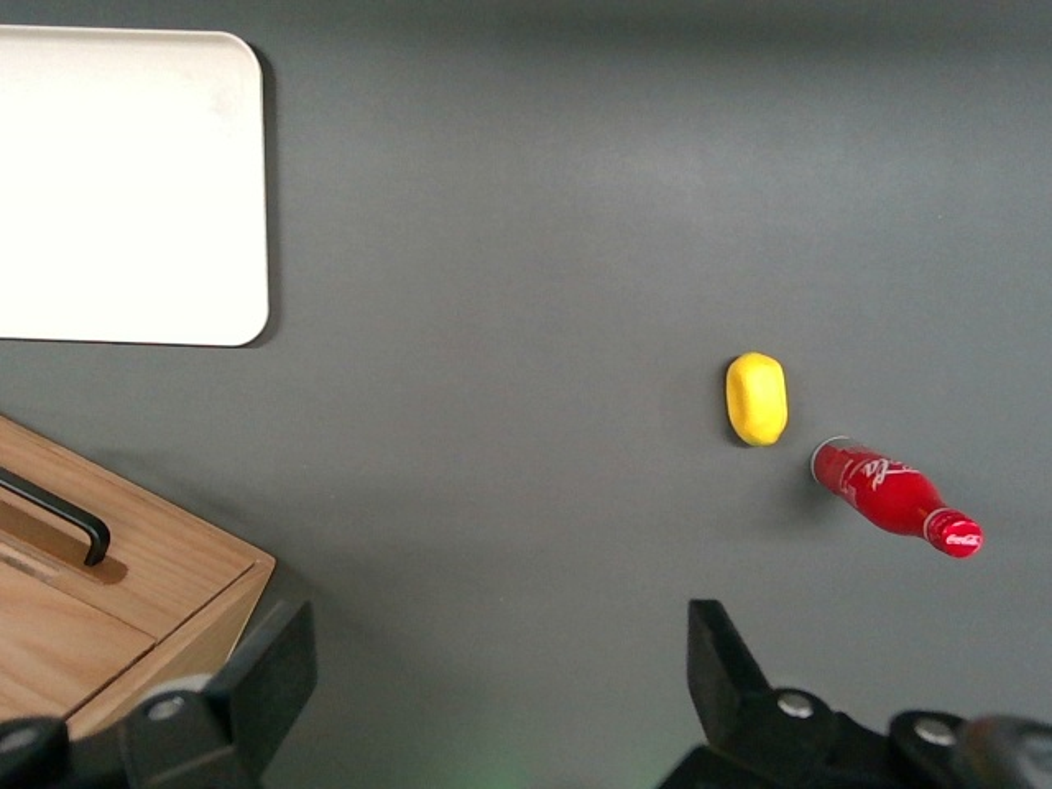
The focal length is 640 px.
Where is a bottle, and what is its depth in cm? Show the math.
Location: (890, 492)
Edges: (882, 528), (912, 468)
Apparent size = √((912 - 882)² + (528 - 468)²) = 67 px
True size ≈ 5.0 cm
Distance from the camera = focal length × true size / apparent size = 640 × 5.0 / 67 = 47.8 cm
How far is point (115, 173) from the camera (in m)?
0.55
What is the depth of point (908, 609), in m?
0.60
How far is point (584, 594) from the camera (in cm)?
60.4
